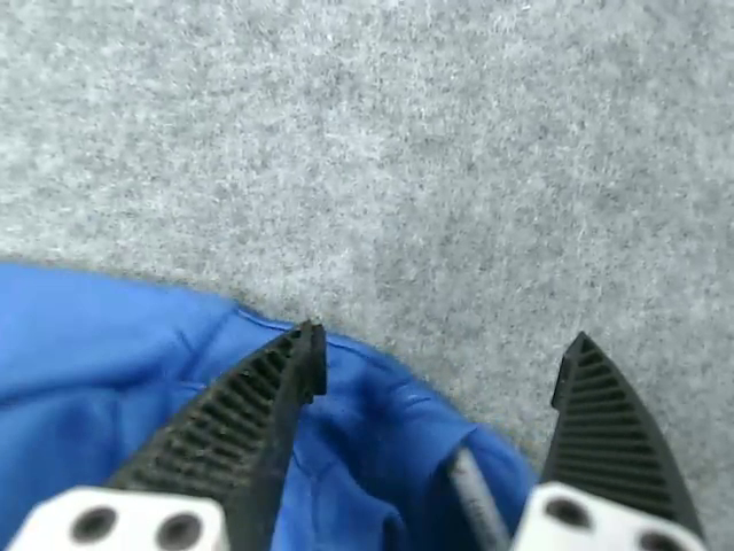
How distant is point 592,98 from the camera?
15.0cm

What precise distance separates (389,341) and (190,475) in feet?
0.250

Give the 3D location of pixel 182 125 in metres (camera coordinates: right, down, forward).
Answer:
(-0.050, -0.040, 0.148)

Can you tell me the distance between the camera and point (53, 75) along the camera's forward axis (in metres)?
0.146

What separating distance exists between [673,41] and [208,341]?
0.514 ft

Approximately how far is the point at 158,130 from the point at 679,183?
151 mm

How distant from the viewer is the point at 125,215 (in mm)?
148

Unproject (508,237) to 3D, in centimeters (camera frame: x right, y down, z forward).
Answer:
(4.3, -0.9, 15.1)

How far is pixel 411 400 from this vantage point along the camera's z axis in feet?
0.449

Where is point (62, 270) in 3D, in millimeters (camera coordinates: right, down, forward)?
(-84, 0, 147)

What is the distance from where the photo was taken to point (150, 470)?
0.085m

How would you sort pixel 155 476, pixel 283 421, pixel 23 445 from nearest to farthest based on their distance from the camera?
pixel 155 476 → pixel 283 421 → pixel 23 445

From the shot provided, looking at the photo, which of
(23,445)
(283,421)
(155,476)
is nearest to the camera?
(155,476)

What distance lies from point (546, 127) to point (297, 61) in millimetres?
73

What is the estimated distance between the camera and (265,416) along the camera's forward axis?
0.330 ft

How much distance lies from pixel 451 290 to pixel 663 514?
8.2cm

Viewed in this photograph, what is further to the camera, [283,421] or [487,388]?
[487,388]

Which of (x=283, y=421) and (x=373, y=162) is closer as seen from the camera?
(x=283, y=421)

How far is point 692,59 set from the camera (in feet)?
0.495

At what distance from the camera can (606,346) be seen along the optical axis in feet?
0.505

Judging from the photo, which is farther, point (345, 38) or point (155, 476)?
point (345, 38)

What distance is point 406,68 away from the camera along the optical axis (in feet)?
0.481

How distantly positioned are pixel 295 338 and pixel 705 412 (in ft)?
0.409
